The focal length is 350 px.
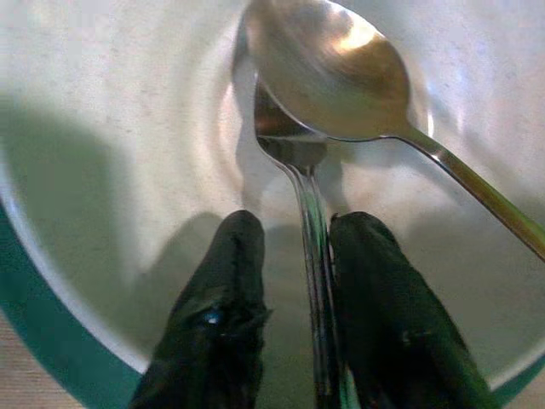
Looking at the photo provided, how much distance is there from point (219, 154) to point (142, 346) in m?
0.069

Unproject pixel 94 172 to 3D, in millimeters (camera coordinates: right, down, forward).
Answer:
(-46, -7, 89)

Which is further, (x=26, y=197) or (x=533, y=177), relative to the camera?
(x=533, y=177)

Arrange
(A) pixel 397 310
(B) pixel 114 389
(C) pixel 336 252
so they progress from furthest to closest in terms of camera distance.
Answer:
(B) pixel 114 389 > (C) pixel 336 252 > (A) pixel 397 310

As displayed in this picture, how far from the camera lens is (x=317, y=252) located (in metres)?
0.094

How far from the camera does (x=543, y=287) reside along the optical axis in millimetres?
92

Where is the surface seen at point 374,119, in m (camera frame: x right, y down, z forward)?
(0.034, -0.027, 0.116)

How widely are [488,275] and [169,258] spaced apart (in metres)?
0.095

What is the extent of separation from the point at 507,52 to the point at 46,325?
168 mm

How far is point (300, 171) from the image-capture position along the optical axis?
0.375 feet

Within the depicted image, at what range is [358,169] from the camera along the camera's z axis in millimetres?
129

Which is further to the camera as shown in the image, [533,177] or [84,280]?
[533,177]

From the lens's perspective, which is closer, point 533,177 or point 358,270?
point 358,270

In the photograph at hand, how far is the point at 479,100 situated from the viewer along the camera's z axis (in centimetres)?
11.6

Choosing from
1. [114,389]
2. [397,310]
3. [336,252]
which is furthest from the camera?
[114,389]

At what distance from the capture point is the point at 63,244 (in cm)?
7.4

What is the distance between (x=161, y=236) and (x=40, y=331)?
46mm

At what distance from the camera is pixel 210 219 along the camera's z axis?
115 millimetres

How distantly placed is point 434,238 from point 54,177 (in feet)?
0.373

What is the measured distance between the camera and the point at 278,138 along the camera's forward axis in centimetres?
11.7

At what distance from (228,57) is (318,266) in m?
0.079

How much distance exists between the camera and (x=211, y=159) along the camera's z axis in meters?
0.121

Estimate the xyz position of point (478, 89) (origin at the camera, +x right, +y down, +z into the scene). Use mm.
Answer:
(70, -38, 116)
